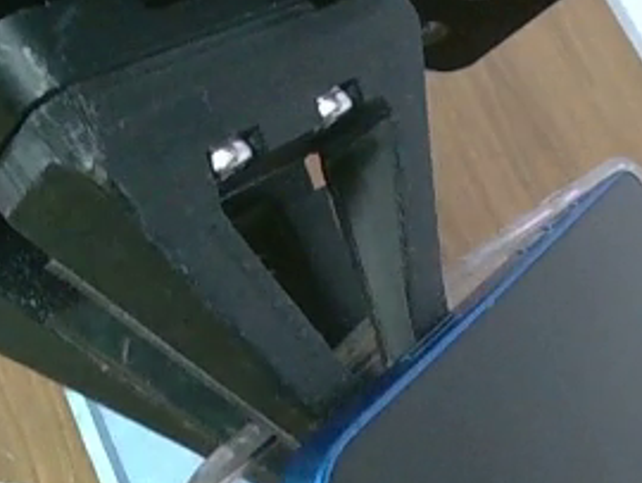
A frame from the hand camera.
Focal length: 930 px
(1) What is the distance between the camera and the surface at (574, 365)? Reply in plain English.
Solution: I'd estimate 15.4 centimetres.
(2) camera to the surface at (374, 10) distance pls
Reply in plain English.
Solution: Close to 13.9 centimetres.
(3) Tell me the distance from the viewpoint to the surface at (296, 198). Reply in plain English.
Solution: Estimated at 16.5 centimetres.
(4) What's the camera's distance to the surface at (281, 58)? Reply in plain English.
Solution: Its depth is about 12.5 centimetres.
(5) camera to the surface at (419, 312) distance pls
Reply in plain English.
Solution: Estimated at 14.1 centimetres.
